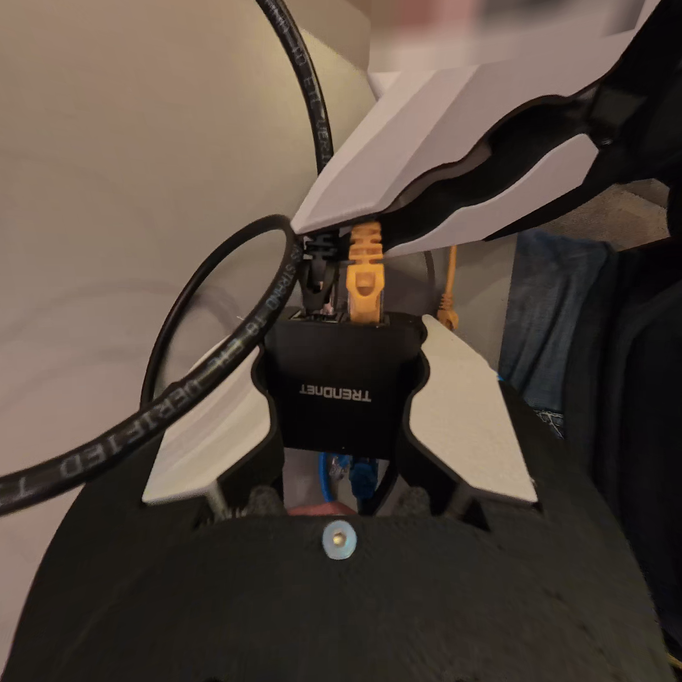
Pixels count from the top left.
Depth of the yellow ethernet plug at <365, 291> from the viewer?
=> 0.092 m or so.
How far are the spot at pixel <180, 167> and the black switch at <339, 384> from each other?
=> The distance is about 0.165 m.
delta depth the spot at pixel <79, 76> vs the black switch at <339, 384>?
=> I'd say 0.053 m.
